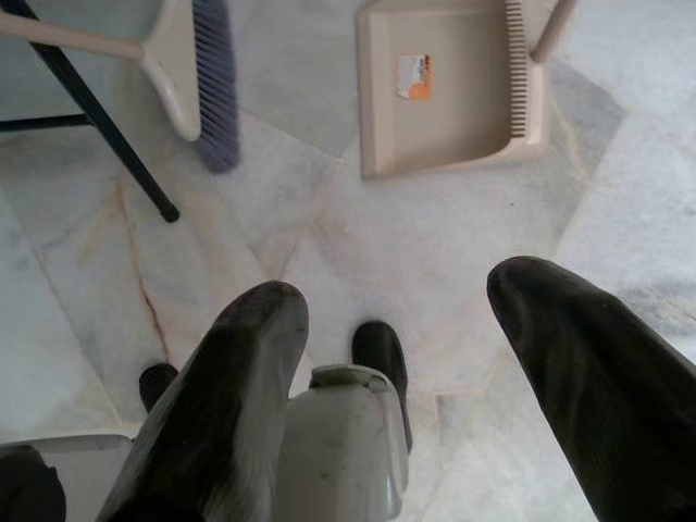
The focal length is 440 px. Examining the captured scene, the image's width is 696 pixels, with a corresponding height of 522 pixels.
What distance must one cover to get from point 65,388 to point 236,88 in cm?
53.1

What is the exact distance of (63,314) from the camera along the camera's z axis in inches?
26.90

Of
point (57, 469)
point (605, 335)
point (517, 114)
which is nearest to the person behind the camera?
point (605, 335)

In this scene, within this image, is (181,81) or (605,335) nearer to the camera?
(605,335)

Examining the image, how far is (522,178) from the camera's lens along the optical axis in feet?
1.990

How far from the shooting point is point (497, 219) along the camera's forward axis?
2.000 feet

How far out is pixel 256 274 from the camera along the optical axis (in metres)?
0.647

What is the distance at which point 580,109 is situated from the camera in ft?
1.965

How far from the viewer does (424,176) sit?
2.032 feet

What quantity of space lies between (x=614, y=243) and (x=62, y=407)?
0.849 m

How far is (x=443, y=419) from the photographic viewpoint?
0.614 meters

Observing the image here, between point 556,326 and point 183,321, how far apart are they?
2.146 feet

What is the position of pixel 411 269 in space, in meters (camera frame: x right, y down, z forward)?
(0.089, 0.016, 0.622)

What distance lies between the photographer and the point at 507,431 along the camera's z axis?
60.5 cm

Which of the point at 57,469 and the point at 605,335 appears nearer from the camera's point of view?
the point at 605,335

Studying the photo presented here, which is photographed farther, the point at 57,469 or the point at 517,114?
the point at 517,114

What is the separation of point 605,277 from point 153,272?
2.124ft

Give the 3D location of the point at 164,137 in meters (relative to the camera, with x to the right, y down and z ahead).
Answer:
(-0.278, -0.182, 0.664)

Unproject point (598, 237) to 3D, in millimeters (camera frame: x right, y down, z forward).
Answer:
(341, -27, 598)

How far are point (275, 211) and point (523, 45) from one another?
38.2cm

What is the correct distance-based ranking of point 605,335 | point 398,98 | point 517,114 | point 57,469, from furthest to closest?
point 398,98, point 517,114, point 57,469, point 605,335

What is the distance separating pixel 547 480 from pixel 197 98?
0.693 metres

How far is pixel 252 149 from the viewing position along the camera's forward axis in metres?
0.648
